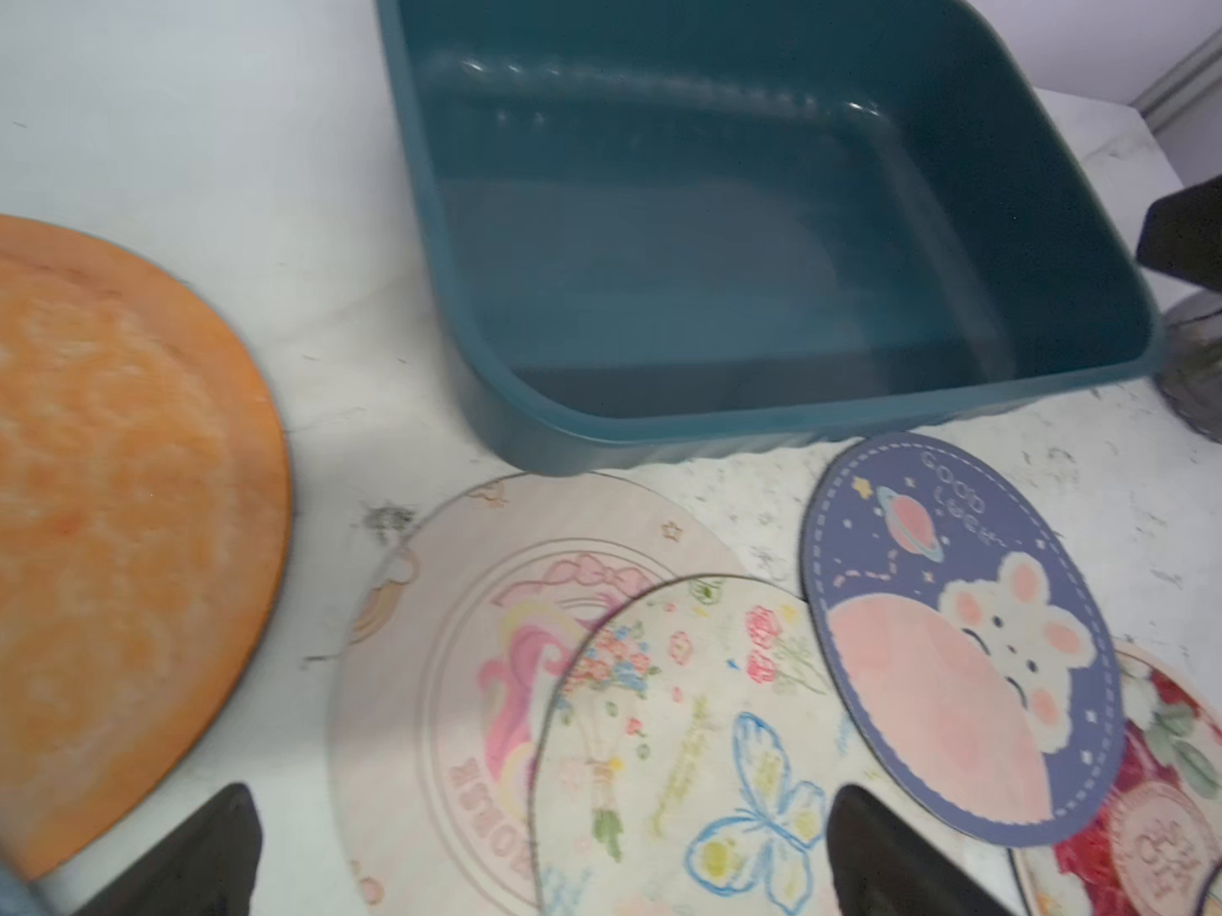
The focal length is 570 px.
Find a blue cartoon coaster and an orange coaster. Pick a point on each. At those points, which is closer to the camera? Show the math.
Blue cartoon coaster: pixel (953, 610), depth ~ 27.1 cm
Orange coaster: pixel (23, 467), depth ~ 17.8 cm
Depths: 17.8 < 27.1
Answer: orange coaster
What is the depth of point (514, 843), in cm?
18.8
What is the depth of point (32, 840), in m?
0.150
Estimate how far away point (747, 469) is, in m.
0.266
